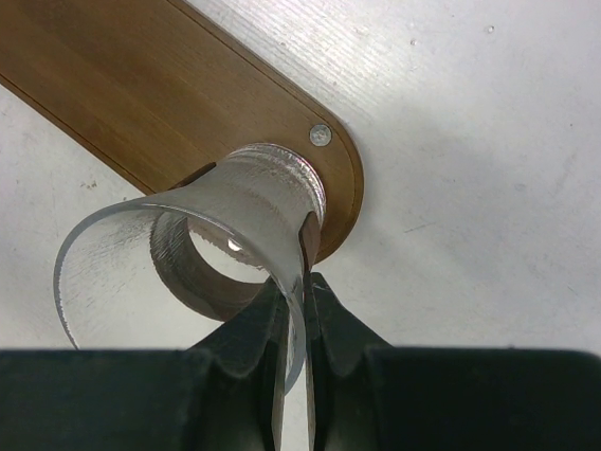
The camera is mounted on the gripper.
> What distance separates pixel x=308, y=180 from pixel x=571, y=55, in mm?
150
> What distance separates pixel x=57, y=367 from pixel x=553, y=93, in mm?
252
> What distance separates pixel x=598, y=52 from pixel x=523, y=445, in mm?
247
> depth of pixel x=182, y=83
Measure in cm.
22.4
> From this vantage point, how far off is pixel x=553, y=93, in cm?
21.6
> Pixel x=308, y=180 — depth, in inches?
8.2
